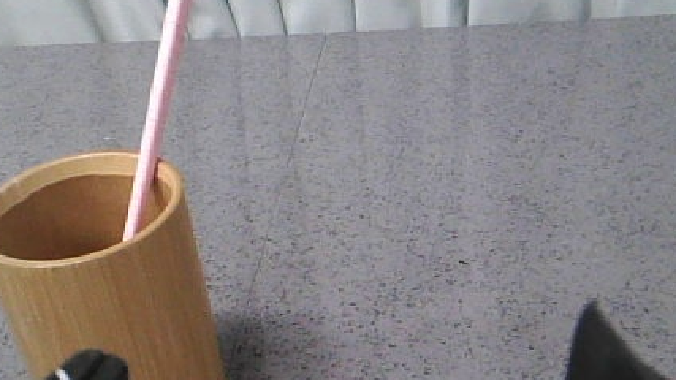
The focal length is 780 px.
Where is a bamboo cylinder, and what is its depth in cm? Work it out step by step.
Pixel: (79, 288)
Opposite edges: (25, 359), (203, 281)
Span in pixels = √((203 - 25)² + (359 - 281)²) = 194 px
Actual span ≈ 7.5 cm
Distance from the camera = focal length × actual span / span in pixels = 780 × 7.5 / 194 = 30.2 cm
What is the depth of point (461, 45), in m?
0.716
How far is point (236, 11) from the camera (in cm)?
77.3
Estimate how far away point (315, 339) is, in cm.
41.6
